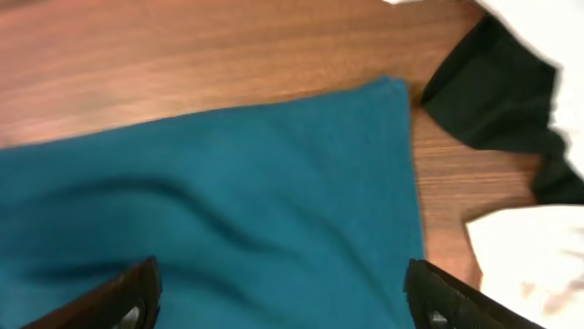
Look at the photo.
Question: For alignment with the black garment at column 487, row 92, would you move the gripper left or right?
Answer: right

Question: For alignment with the blue cloth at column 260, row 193, would you move the gripper left or right?
Answer: left

Question: How far must the end effector move forward until its tips are level with the blue cloth?
Answer: 154 millimeters

Question: Would moving the gripper 200 millimeters in its pointing direction leave it still before the black garment at column 487, row 92? (Y/N)
Answer: N

